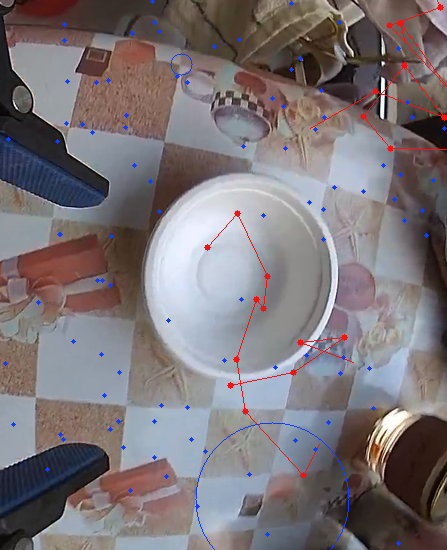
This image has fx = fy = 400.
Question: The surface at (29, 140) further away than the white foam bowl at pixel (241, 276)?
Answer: Nope.

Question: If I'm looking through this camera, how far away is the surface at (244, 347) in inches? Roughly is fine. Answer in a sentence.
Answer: The distance between the camera and the surface at (244, 347) comes out to 10 in.

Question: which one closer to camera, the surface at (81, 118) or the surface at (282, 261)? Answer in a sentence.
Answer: Looking at the surface at (81, 118) and the surface at (282, 261), the camera sits closer to the surface at (81, 118).

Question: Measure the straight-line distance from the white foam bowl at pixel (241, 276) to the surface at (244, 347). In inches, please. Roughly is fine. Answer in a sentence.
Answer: The white foam bowl at pixel (241, 276) and the surface at (244, 347) sit about 2 in from each other.

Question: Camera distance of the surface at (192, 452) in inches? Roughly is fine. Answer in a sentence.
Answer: Seen from the camera, the surface at (192, 452) lies at a depth of 11 in.

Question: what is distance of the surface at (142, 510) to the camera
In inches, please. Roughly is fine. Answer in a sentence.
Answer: The depth at the surface at (142, 510) is 11 in.

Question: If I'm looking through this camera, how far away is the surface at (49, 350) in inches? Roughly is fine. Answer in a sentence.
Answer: The image puts the surface at (49, 350) at a depth of 9 in.

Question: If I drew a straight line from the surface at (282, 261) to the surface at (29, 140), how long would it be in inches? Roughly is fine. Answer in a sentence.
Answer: A straight line from the surface at (282, 261) to the surface at (29, 140) would be 9 in long.

